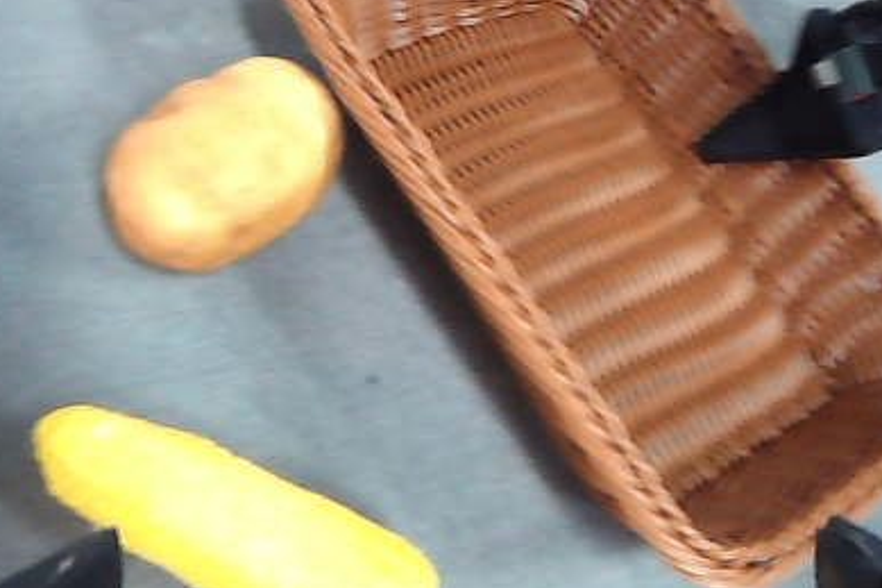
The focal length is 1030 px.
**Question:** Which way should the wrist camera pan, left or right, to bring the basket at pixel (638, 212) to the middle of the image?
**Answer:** Right.

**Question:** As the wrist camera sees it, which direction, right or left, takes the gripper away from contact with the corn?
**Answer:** Right.

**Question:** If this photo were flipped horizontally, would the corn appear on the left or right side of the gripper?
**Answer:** Right.

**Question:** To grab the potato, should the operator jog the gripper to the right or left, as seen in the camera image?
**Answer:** Left.

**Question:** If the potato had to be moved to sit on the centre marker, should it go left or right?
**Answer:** Right.

